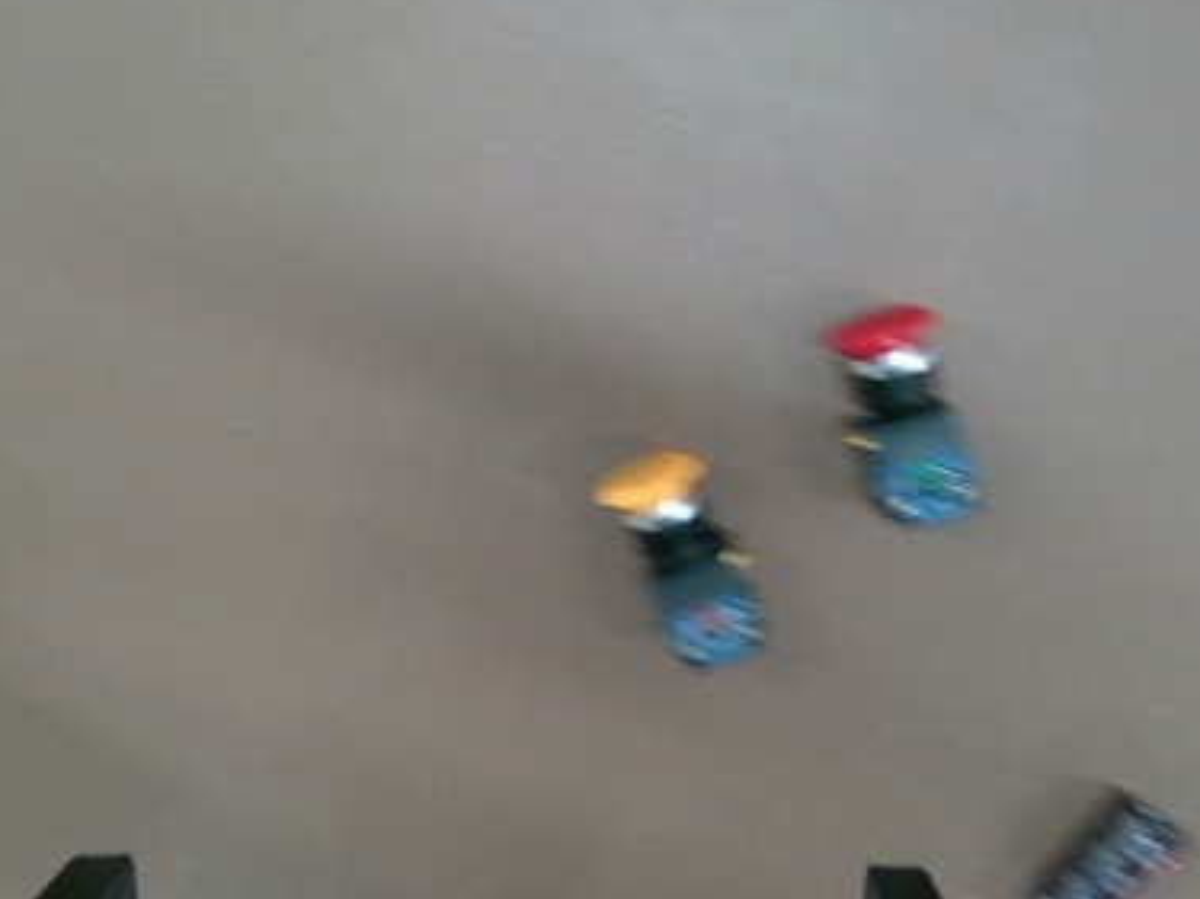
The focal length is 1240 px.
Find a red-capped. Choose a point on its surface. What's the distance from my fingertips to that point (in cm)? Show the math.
Where the fingertips would meet: at (511, 897), depth ≈ 16.4 cm
Red-capped: at (900, 327), depth ≈ 44.9 cm
Forward = object depth − fingertip depth = 44.9 − 16.4 = 28.5 cm
Right of the fingertips ≈ 12.2 cm
Down from the fingertips ≈ -10.3 cm
Distance = √(forward² + right² + down²) = √(28.5² + 12.2² + (-10.3)²) = 32.7 cm
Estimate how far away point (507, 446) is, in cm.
49.4
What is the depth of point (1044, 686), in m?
0.499
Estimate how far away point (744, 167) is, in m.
0.464
